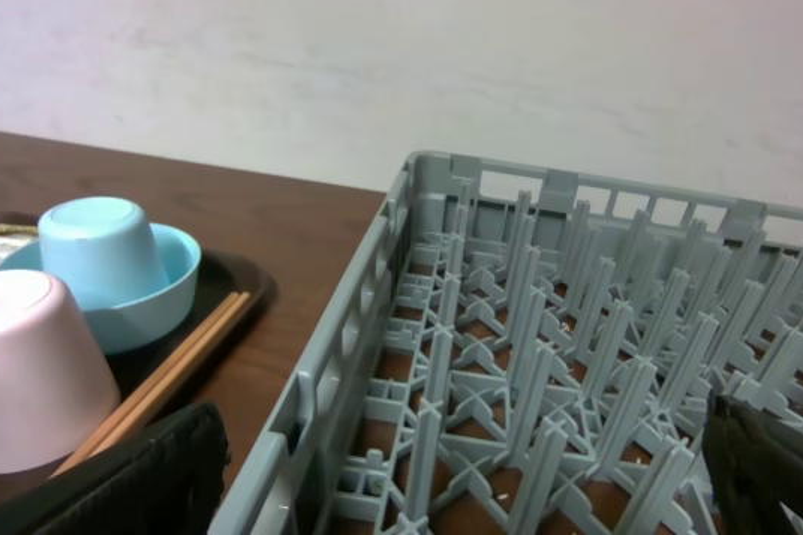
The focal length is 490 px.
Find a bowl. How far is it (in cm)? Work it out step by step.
Position in the image: (47, 382)
Edge pixels: (49, 276), (49, 462)
Apparent size = 462 - 276 = 186 px
Real size ~ 9.5 cm
Depth = focal length * real size / apparent size = 490 * 9.5 / 186 = 25.0 cm
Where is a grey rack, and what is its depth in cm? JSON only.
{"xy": [570, 364], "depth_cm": 37.0}
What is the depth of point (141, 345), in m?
0.327
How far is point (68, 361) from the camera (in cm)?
24.3
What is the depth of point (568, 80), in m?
0.533
